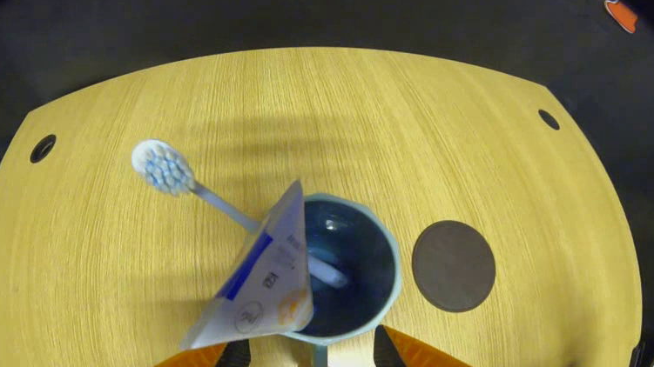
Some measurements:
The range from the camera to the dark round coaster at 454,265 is 0.273 m.
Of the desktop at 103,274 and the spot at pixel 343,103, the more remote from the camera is the spot at pixel 343,103.
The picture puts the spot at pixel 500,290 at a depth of 0.263 m.
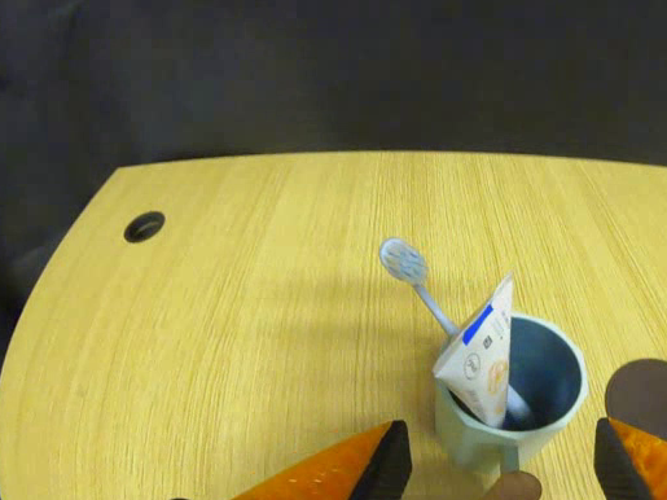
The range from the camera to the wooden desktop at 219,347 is 0.387 m.
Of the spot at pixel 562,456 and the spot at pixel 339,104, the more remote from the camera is the spot at pixel 339,104.
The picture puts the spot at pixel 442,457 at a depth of 0.272 m.
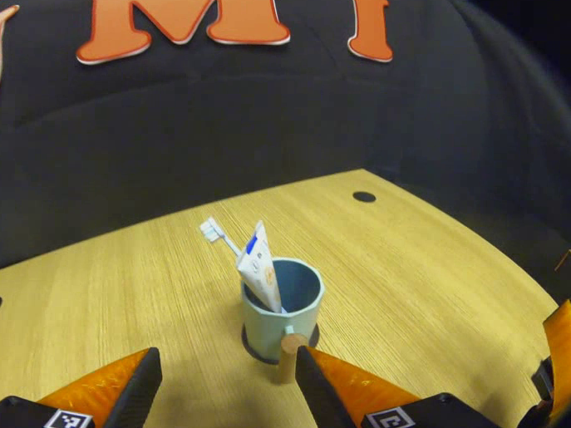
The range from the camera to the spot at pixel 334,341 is 0.270 m.
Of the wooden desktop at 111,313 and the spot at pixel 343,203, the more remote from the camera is the spot at pixel 343,203.
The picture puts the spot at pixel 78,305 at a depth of 0.289 m.
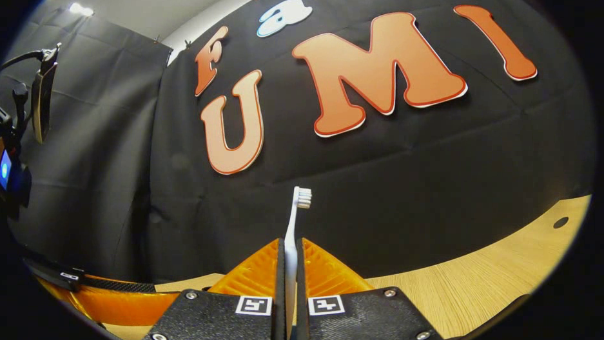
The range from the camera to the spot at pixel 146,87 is 0.745 m.
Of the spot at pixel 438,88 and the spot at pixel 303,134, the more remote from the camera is the spot at pixel 303,134.
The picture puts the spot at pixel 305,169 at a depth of 0.486 m.
